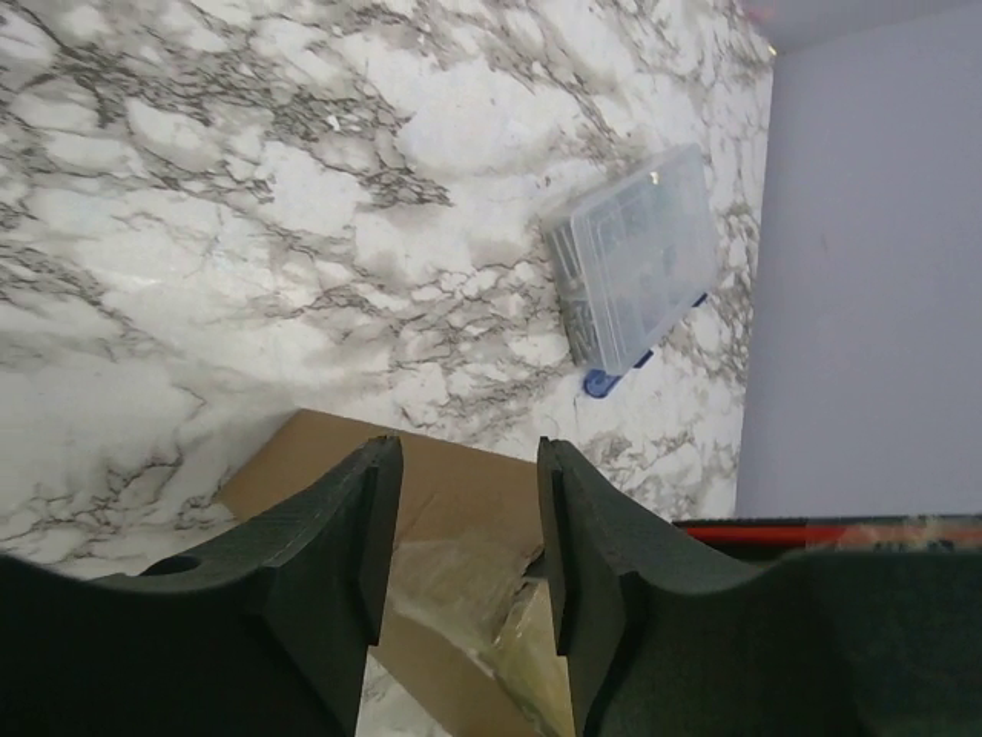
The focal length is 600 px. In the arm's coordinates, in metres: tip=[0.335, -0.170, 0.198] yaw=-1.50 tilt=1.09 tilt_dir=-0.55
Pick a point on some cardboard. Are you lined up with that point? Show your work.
Cardboard: at (462, 490)
Going straight down, the gripper lands at: (177, 400)
Offset right in the picture: about 0.036 m
Offset up in the picture: about -0.024 m
Picture right, in the arm's axes = (cos(yaw), sin(yaw)) = (cos(-1.50), sin(-1.50)) = (0.071, -0.997)
Picture up, in the arm's axes = (-sin(yaw), cos(yaw)) = (0.997, 0.071)
Move = offset right * picture right + offset up * picture up = 0.036 * (0.071, -0.997) + (-0.024) * (0.997, 0.071) = (-0.021, -0.038) m
Goal = tip + move = (0.335, -0.170) + (-0.021, -0.038) = (0.314, -0.208) m
Length of the move = sqrt((-0.021)^2 + (-0.038)^2) = 0.043 m
Lined up (within 0.02 m)? 0.043 >= 0.02, so no
